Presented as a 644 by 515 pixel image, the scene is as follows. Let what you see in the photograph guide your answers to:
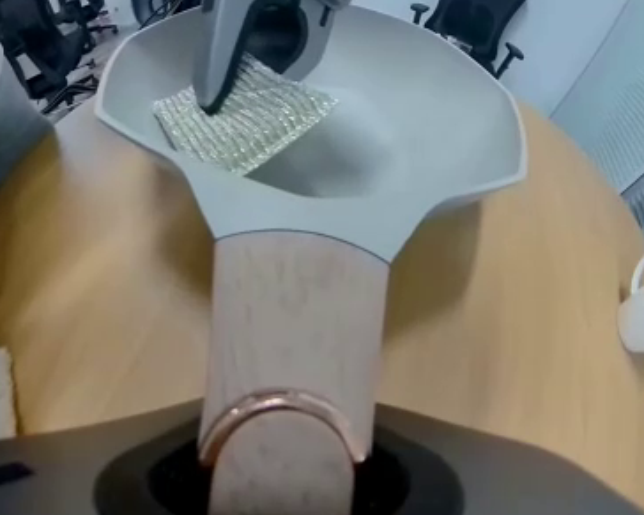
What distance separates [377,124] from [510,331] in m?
0.225

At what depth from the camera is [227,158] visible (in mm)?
144

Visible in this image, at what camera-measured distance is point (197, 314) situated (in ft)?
0.523

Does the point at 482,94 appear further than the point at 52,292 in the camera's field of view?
Yes

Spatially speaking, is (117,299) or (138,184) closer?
(117,299)

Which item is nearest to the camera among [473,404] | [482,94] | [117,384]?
[117,384]

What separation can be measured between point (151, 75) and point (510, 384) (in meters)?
0.373

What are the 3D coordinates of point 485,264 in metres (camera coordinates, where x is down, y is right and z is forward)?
(0.006, 0.145, 0.219)

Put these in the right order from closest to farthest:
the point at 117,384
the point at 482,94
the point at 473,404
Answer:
the point at 117,384 → the point at 473,404 → the point at 482,94

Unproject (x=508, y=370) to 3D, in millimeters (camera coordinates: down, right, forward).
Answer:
(86, 147, 179)

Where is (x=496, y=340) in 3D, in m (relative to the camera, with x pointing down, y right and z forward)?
(0.064, 0.139, 0.189)

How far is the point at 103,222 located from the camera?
0.577ft

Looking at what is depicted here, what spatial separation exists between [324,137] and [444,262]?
155 mm

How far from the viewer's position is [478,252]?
22.4 cm

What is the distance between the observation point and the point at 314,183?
0.700 feet

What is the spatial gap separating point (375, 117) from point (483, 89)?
0.351ft

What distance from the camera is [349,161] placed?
23.0 cm

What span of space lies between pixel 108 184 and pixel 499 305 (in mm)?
357

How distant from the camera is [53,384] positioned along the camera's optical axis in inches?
4.67

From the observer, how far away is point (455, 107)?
0.721 feet

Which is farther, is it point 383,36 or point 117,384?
point 383,36

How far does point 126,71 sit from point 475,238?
31.9cm

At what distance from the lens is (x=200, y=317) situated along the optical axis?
0.159 meters
